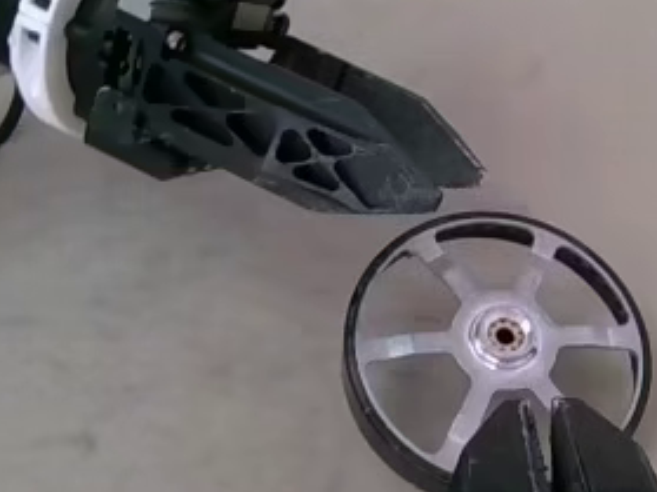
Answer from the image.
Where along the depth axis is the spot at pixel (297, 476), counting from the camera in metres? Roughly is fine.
0.26 m.
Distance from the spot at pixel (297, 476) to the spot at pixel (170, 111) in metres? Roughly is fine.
0.10 m.
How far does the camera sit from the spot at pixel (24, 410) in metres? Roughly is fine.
0.29 m.
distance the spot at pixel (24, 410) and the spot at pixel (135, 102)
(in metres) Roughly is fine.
0.11 m.
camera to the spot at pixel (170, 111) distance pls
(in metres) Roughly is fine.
0.23 m.
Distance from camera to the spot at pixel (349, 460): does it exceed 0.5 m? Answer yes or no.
No.
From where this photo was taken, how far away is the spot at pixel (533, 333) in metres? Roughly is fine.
0.24 m.
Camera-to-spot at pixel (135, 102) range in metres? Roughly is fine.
0.24 m.
